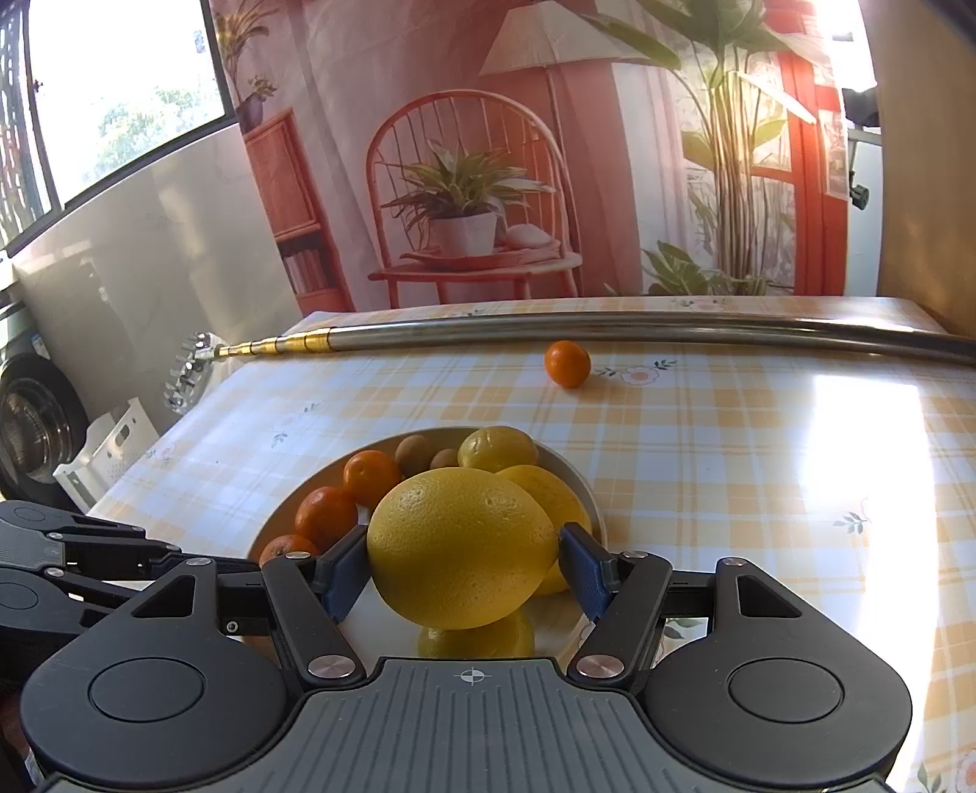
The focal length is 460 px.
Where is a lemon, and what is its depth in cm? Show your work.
Location: (493, 450)
Opposite edges: (458, 454), (534, 444)
Apparent size = sqrt((534 - 458)**2 + (454 - 444)**2) = 77 px
Real size ~ 4.3 cm
Depth = focal length * real size / apparent size = 460 * 4.3 / 77 = 25.7 cm
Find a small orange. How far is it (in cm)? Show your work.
Location: (567, 362)
Opposite edges: (546, 350), (587, 377)
Apparent size = sqrt((587 - 546)**2 + (377 - 350)**2) = 49 px
Real size ~ 3.9 cm
Depth = focal length * real size / apparent size = 460 * 3.9 / 49 = 36.6 cm
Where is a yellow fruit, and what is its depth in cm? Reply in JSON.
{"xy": [462, 546], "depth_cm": 11.4}
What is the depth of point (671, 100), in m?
0.527
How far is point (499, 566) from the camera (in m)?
0.115
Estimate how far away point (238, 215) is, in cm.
111.7
